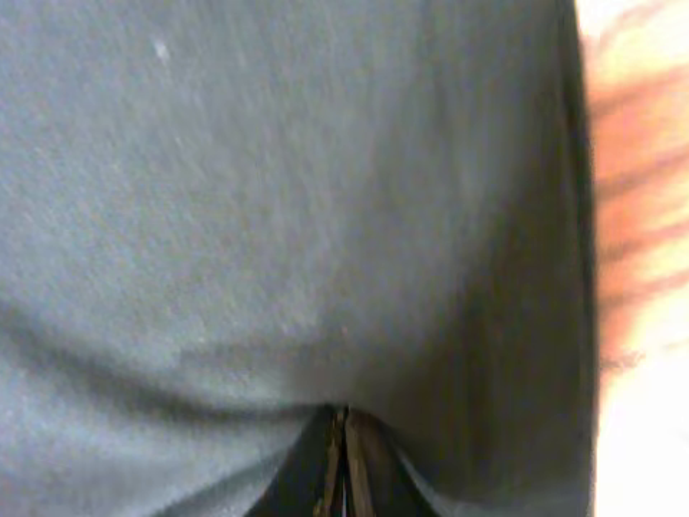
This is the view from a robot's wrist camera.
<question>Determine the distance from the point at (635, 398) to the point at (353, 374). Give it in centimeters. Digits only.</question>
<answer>5.1</answer>
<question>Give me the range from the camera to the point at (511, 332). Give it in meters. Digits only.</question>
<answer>0.084</answer>
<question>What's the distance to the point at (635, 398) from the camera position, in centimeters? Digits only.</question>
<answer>8.2</answer>
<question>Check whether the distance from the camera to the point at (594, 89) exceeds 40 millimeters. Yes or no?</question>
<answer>yes</answer>
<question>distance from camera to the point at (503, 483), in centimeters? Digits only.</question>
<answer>9.3</answer>
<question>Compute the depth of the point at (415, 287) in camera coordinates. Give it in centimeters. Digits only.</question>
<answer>8.4</answer>
